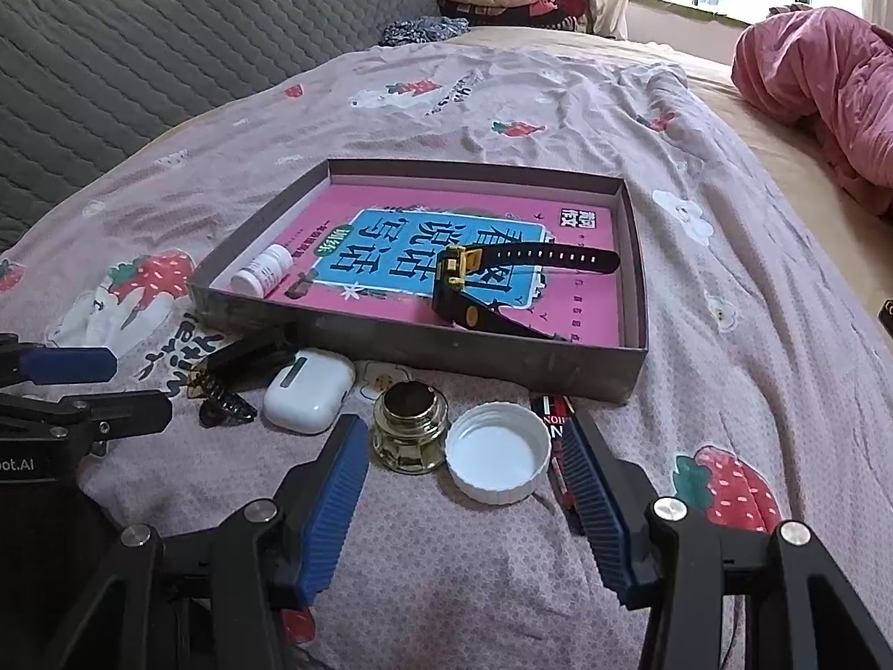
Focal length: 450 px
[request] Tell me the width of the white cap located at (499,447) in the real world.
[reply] 50 mm.
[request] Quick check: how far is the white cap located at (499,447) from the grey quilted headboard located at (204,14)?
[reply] 997 mm.
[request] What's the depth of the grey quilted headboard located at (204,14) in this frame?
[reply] 661 mm.
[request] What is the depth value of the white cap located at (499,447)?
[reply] 216 mm.
